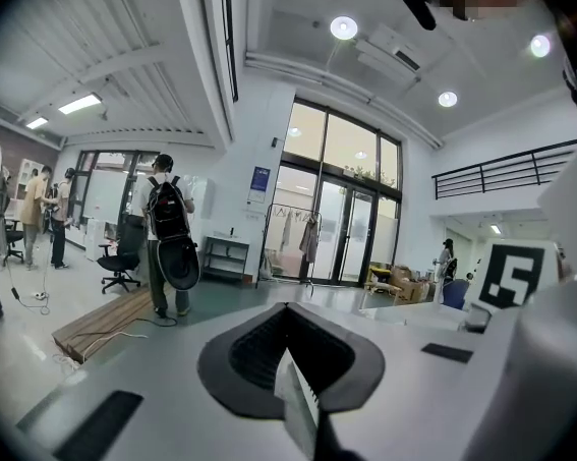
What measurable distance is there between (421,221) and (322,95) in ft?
13.949

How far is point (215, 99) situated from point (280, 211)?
2103 millimetres

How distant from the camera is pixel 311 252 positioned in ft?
9.249

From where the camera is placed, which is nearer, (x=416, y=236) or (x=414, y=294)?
(x=414, y=294)

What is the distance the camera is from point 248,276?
105.19 inches

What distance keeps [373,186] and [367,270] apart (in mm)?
2073

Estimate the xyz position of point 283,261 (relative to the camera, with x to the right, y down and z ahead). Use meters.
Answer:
(-0.103, 0.620, 3.076)

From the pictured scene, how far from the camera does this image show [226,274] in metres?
2.402

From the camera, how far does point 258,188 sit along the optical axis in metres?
2.702

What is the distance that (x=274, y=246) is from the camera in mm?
2979

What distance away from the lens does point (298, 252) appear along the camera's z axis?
314.1 centimetres

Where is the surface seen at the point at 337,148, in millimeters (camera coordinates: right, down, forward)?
(1168, -1957, 3315)

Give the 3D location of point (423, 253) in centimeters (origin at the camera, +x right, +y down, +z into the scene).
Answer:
(392.6, 68.8, 363.8)

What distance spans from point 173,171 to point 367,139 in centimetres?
462.8

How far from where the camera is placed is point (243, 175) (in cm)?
263.6

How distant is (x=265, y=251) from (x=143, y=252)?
2.089 m

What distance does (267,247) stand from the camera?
2.946m

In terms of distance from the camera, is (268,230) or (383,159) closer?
(268,230)

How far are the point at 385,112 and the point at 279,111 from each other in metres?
2.882

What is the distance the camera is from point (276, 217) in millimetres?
2935
